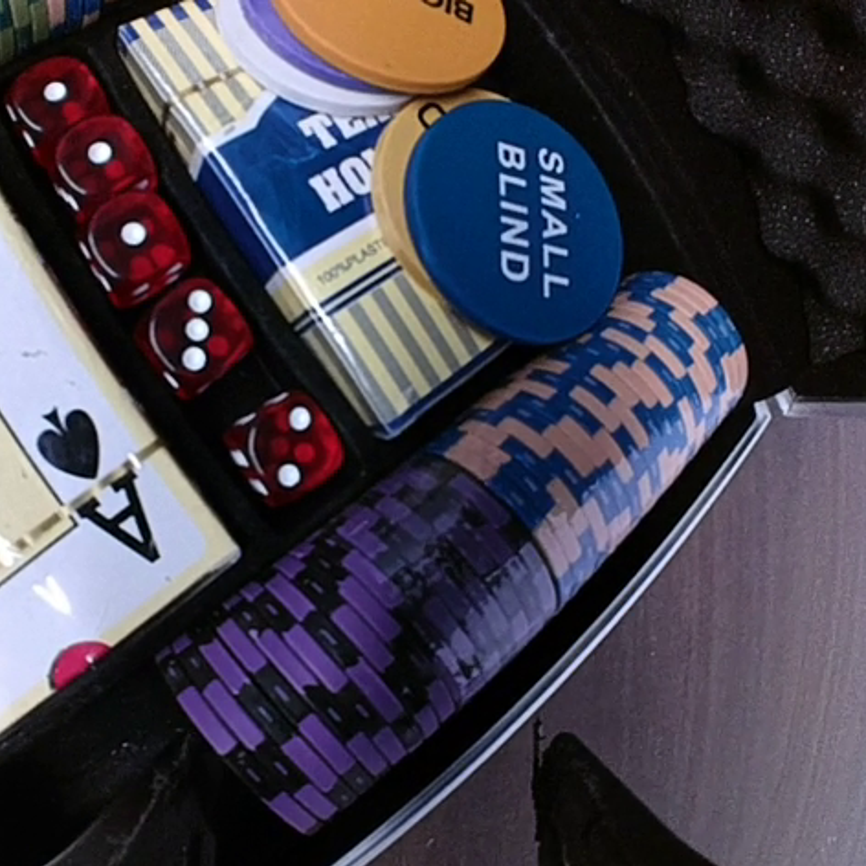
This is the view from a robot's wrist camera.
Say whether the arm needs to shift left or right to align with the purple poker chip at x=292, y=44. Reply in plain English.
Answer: Left, that's it.
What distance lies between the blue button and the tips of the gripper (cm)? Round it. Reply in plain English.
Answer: roughly 10 cm
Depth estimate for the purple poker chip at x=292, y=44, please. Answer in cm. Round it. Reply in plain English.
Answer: It's about 9 cm away.
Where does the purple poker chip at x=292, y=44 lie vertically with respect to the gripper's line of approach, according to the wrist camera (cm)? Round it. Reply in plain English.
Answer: You need 11 cm up.
